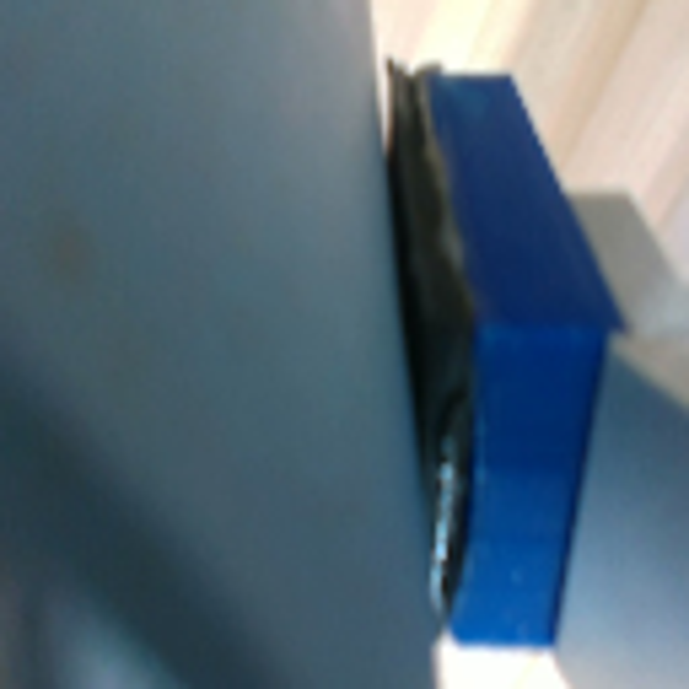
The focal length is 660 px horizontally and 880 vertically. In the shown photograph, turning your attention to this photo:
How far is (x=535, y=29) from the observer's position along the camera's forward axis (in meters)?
0.436

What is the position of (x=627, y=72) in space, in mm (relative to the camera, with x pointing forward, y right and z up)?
(456, 191, 137)

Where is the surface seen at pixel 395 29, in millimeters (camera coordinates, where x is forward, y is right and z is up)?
(424, 32, 149)

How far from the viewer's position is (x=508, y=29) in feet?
1.422

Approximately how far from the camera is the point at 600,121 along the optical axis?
0.467 metres

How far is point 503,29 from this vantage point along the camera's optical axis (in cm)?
43.3

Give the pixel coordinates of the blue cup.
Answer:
(191, 352)

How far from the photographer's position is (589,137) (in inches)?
18.55

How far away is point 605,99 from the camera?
0.462m

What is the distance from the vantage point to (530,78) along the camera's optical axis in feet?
1.470

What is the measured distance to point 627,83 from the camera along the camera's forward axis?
45.9cm
